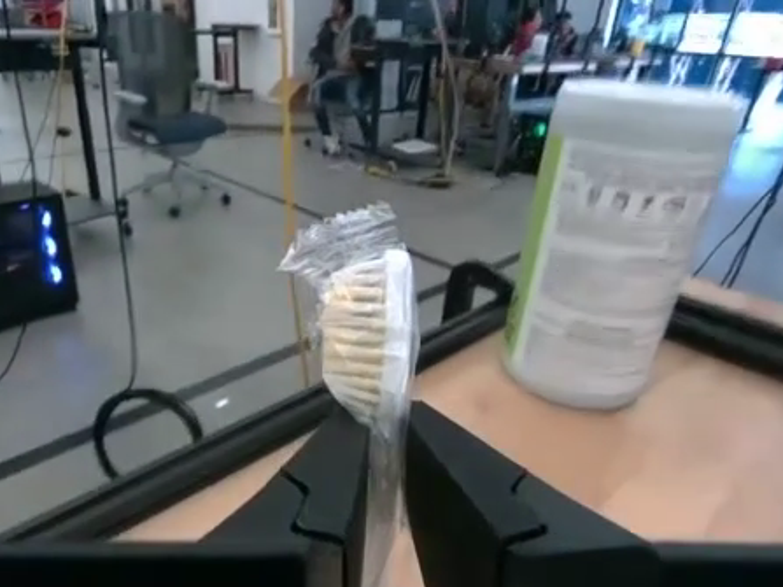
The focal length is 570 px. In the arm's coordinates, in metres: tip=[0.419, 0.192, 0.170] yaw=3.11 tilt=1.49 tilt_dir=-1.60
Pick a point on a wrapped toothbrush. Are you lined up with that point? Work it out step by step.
Wrapped toothbrush: pixel (363, 342)
Where the gripper would land, going straight down: (379, 419)
Gap right in the picture ≈ -0.004 m
Gap up in the picture ≈ 0.000 m
Picture right, in the arm's axes = (cos(yaw), sin(yaw)) = (cos(3.11), sin(3.11)) = (-1.000, 0.032)
Picture up, in the arm's axes = (-sin(yaw), cos(yaw)) = (-0.032, -1.000)
Move = gap right · picture right + gap up · picture up = -0.004 · (-1.000, 0.032) + 0.000 · (-0.032, -1.000) = (0.004, 0.000) m
Target = tip + move = (0.419, 0.192) + (0.004, 0.000) = (0.423, 0.192) m
Distance to move = √(0.004² + 0.000²) = 0.004 m
Lined up (within 0.02 m)? 0.004 < 0.02, so yes
